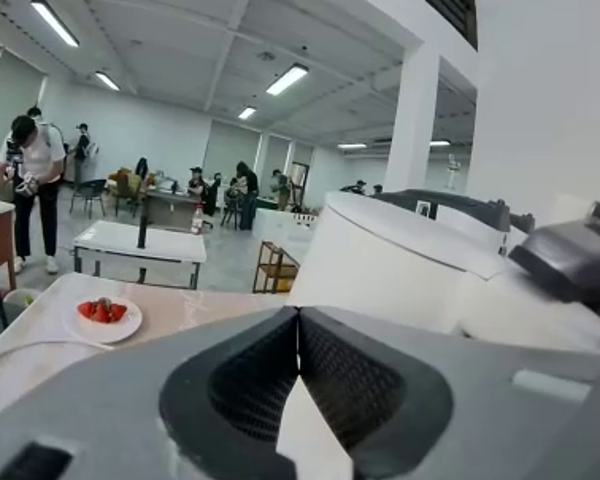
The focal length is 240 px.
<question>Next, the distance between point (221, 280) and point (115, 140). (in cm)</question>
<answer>about 436.4 cm</answer>
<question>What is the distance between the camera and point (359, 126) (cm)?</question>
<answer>about 445.3 cm</answer>
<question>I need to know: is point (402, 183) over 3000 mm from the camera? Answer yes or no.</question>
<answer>no</answer>
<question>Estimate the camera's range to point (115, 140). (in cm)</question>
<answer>about 422.3 cm</answer>
